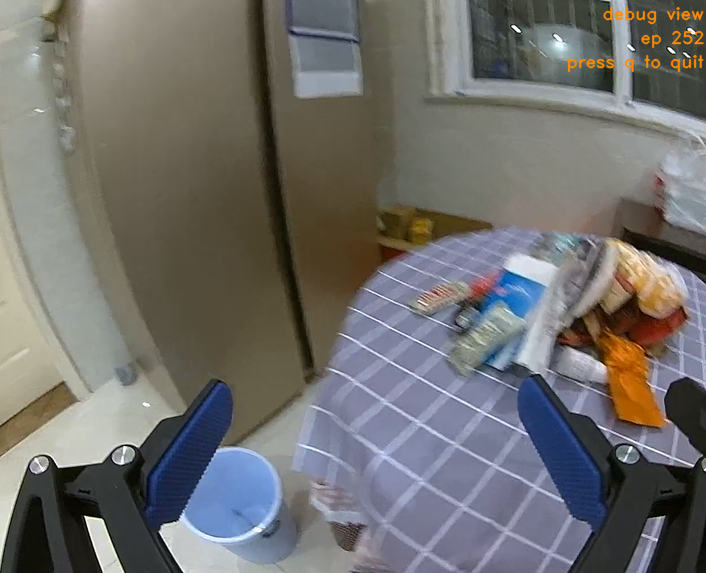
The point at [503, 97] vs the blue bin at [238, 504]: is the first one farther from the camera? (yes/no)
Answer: yes
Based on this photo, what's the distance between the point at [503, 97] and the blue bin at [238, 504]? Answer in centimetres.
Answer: 158.1 centimeters
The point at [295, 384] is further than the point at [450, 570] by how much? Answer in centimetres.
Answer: 97.9 centimeters
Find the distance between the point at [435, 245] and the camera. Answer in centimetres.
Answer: 50.9 centimeters
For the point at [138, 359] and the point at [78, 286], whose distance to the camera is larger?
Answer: the point at [138, 359]
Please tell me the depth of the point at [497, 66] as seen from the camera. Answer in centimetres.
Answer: 115.8 centimeters
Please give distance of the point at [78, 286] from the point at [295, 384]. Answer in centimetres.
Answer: 96.9 centimeters
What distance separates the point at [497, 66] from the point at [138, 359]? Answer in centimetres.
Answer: 195.0 centimeters
